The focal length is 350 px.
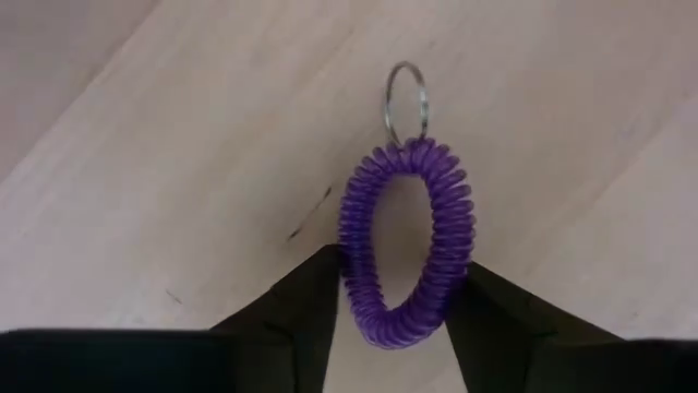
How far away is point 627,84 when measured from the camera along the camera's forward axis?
9.2 cm

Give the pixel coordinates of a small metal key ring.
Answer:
[406,100]

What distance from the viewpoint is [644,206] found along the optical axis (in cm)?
9.4

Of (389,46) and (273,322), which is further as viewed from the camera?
(389,46)

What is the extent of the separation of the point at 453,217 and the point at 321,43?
0.053 metres

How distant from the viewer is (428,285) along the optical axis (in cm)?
8.4

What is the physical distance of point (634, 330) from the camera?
0.315 ft

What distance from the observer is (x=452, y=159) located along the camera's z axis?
3.25 inches

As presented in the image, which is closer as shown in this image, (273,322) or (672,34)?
(273,322)

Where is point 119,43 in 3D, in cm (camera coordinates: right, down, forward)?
(-5.7, -3.8, 8.5)

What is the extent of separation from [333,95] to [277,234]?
0.123ft

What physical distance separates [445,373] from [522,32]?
0.300ft

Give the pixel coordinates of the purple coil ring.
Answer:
(406, 246)

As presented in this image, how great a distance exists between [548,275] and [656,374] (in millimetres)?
59

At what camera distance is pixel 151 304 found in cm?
8.9

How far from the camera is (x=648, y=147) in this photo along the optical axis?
9.3 cm

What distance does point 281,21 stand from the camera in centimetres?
8.6

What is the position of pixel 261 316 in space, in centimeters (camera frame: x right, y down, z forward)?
(-1.6, 2.1, 6.4)
